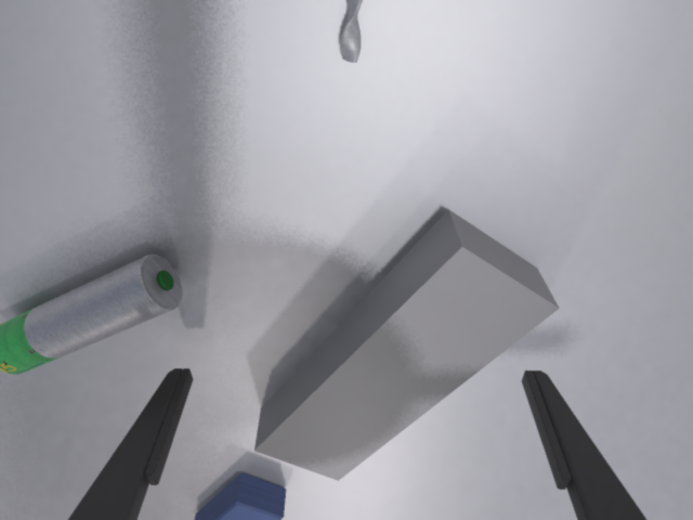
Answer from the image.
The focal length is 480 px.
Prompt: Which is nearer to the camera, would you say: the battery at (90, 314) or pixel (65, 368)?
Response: the battery at (90, 314)

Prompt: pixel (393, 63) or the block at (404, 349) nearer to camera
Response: pixel (393, 63)

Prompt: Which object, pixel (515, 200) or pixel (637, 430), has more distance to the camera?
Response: pixel (637, 430)

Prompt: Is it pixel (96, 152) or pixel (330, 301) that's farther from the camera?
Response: pixel (330, 301)

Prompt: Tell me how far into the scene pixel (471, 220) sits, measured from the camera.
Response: 113 mm

